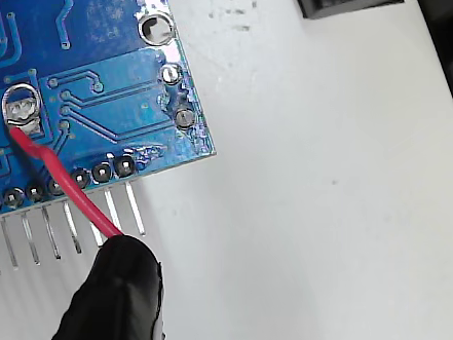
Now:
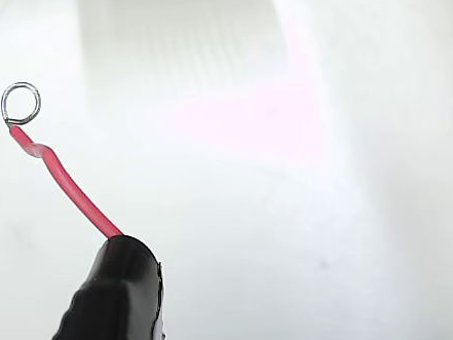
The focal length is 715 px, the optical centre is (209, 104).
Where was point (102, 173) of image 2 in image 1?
out of view
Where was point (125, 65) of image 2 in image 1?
out of view
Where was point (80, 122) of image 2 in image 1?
out of view
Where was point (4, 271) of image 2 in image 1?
out of view
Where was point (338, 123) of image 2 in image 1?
out of view
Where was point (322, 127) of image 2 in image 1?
out of view
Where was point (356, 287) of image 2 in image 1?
out of view
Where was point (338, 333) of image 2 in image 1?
out of view
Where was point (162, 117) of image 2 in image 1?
out of view
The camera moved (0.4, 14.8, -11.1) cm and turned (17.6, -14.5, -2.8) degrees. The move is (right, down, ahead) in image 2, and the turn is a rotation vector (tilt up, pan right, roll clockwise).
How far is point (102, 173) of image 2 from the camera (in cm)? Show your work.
Same point in image 1: out of view, so can't triangulate
Estimated depth ≈ 28.6 cm
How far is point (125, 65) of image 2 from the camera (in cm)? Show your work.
Same point in image 1: out of view, so can't triangulate
Estimated depth ≈ 31.0 cm
